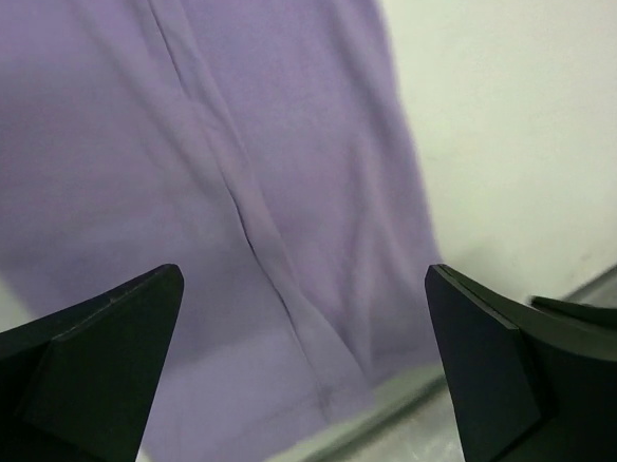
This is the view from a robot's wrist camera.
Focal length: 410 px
Can you tell how far point (525, 344) is from the camera?
Looks like 79 mm.

camera to point (141, 128) longer than camera to point (68, 337)? Answer yes or no.
yes

Roughly how far is point (68, 337) from point (57, 335) in the actual scene?
I'd say 2 mm.

Roughly how much farther back than point (57, 335) is point (152, 75)?
100 mm.

